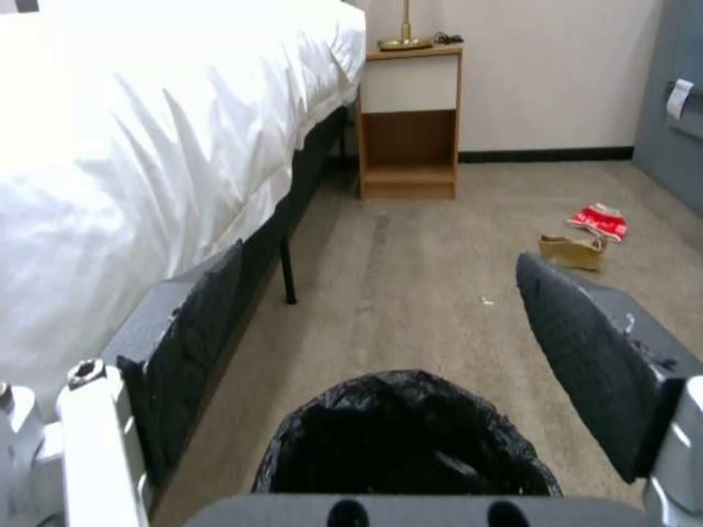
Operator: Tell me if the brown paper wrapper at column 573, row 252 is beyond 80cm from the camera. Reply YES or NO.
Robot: YES
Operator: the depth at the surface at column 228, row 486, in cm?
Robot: roughly 63.7cm
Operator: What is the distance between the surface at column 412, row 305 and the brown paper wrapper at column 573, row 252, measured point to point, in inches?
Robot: roughly 19.4in
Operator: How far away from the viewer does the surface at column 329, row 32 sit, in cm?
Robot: roughly 110.3cm
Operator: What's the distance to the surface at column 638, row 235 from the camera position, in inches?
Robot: roughly 46.1in
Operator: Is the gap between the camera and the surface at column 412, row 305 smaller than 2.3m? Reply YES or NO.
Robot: YES
